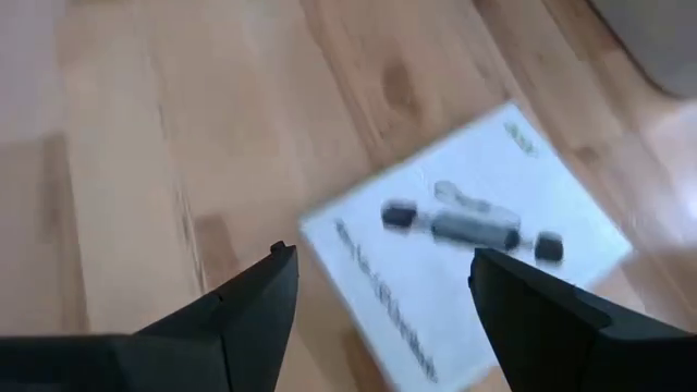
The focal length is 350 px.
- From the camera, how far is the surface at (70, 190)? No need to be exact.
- The surface at (70, 190) appears at a camera distance of 15 cm.
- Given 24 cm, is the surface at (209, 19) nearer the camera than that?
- yes
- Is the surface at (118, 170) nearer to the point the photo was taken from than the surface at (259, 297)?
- no
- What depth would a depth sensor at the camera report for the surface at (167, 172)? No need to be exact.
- The depth of the surface at (167, 172) is 15 cm.
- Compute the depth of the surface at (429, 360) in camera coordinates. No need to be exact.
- The range from the camera to the surface at (429, 360) is 14 cm.
